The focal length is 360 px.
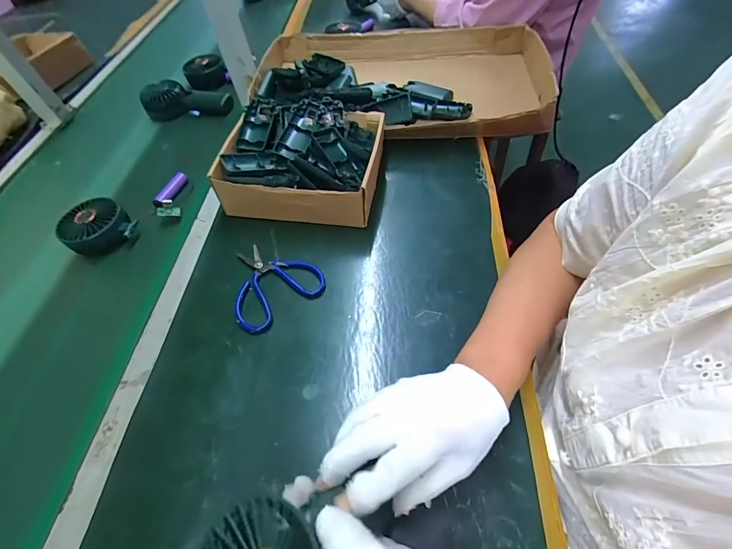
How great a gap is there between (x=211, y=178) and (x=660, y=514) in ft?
1.715

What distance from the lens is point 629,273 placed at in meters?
0.260

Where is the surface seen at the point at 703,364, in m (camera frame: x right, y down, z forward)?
(0.185, 0.049, 0.200)

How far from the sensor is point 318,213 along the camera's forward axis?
0.484 metres

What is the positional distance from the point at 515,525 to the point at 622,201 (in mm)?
278

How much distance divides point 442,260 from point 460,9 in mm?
633

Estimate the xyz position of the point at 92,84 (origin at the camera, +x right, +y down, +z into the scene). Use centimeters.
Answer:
(-57.1, -39.8, 75.8)

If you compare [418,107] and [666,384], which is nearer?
[666,384]

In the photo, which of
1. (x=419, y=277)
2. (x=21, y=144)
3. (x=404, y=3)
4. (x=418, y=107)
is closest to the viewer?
(x=419, y=277)

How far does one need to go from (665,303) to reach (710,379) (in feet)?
0.172

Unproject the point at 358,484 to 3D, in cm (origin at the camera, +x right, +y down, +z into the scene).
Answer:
(-0.6, 15.1, 26.0)

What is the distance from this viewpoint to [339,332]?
1.353ft

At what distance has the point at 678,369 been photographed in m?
0.210

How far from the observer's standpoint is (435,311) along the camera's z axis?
0.422m

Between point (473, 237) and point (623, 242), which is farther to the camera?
point (473, 237)

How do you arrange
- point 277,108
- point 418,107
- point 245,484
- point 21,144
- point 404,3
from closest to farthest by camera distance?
point 245,484 < point 277,108 < point 418,107 < point 21,144 < point 404,3

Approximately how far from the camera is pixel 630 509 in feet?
0.748

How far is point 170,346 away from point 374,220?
11.82 inches

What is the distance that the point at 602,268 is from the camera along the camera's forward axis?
0.956ft

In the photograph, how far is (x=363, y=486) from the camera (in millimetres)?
258

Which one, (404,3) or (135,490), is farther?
(404,3)

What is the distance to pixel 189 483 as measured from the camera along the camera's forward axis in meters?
0.331

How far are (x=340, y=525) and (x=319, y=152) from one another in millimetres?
423
